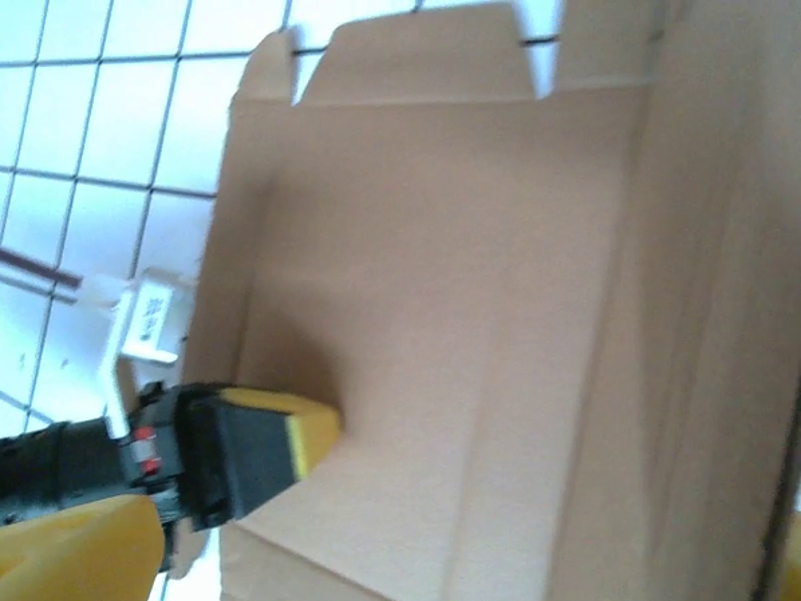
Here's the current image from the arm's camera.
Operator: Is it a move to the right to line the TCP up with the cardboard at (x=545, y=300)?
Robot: Yes.
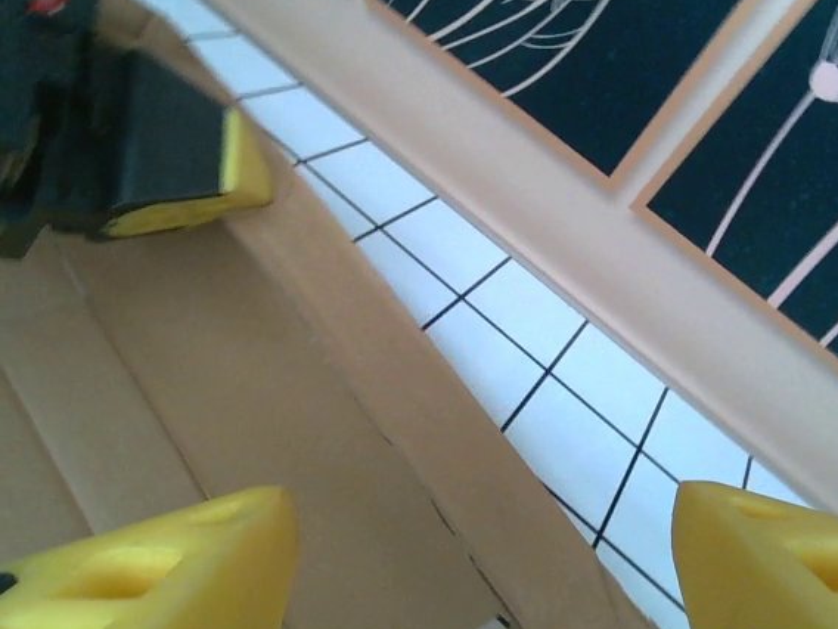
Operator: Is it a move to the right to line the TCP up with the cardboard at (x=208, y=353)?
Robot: No.
